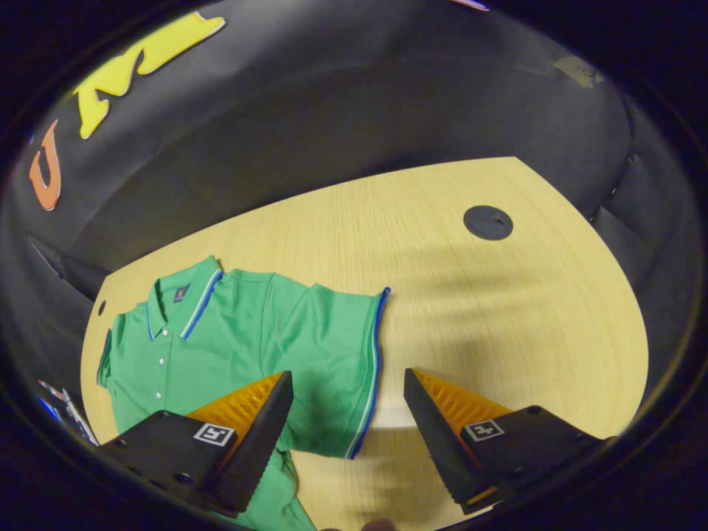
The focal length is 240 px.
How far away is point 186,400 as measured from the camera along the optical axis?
15.3cm

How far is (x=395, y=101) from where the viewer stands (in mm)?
223

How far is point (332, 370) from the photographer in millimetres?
165

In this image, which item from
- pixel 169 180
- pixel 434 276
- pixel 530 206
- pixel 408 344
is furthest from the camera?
pixel 169 180

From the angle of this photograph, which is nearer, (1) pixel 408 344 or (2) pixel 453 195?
(1) pixel 408 344

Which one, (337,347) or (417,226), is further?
(417,226)

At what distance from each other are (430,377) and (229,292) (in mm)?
227

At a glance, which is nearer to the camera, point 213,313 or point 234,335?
point 234,335

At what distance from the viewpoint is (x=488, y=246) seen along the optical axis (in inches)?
7.86

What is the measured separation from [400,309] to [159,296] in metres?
0.359

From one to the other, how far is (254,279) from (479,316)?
229mm

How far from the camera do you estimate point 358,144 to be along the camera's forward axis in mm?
282

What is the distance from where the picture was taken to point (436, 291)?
0.186 m

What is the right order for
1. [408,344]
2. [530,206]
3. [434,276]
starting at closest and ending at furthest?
[408,344], [434,276], [530,206]

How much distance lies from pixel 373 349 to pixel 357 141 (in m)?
0.281

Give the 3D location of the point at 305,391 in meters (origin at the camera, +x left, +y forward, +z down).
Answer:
(0.037, 0.157, 0.111)

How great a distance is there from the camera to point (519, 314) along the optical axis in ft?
0.496

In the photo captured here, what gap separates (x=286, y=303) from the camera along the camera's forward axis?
219 millimetres

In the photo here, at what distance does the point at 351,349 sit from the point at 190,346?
0.625 ft

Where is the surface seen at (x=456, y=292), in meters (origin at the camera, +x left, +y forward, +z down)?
(-0.084, 0.181, 0.025)

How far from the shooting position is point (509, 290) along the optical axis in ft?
0.547

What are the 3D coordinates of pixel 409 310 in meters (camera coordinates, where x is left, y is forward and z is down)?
(-0.045, 0.182, 0.040)

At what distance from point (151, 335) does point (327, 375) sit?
27.3 cm
